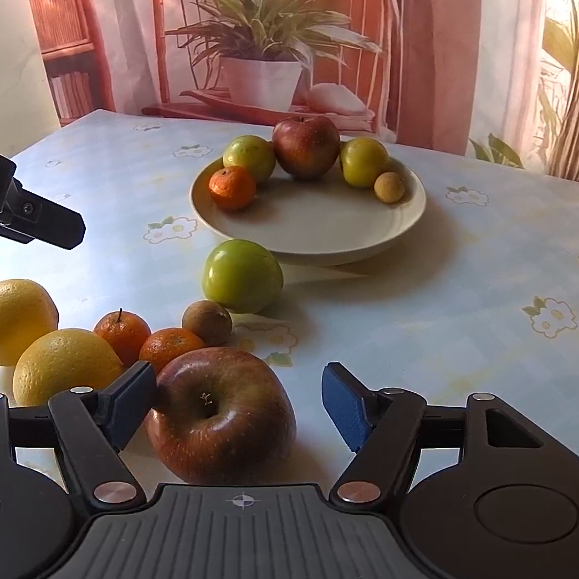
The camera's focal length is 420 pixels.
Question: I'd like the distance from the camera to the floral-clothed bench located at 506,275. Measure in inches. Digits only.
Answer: 10.4

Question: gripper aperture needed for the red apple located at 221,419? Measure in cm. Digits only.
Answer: 5.0

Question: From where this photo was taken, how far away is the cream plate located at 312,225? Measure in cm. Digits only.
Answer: 32.8

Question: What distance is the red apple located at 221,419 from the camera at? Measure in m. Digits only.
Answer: 0.130

